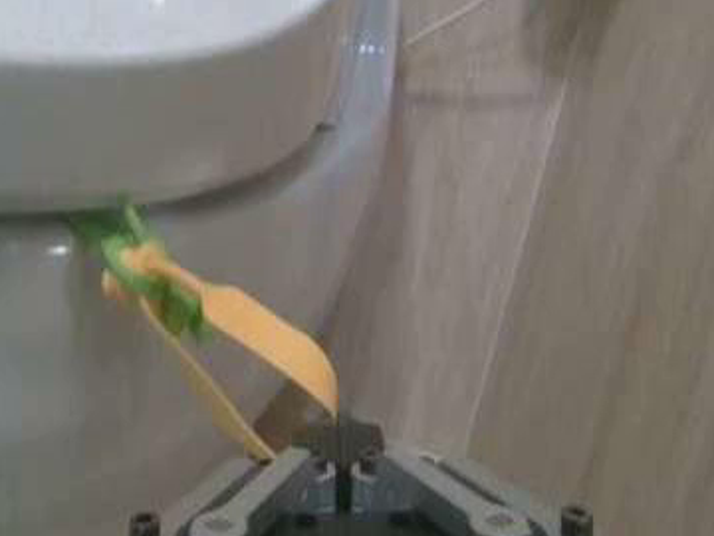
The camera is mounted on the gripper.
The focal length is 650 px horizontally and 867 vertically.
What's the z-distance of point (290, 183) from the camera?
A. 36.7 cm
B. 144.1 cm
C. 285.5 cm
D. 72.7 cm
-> A.
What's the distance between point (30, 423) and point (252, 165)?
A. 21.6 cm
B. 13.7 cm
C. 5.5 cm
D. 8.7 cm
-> B.
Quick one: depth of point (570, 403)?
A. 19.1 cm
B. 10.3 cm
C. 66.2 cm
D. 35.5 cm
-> C.
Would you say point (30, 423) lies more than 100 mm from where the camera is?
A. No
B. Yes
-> B.
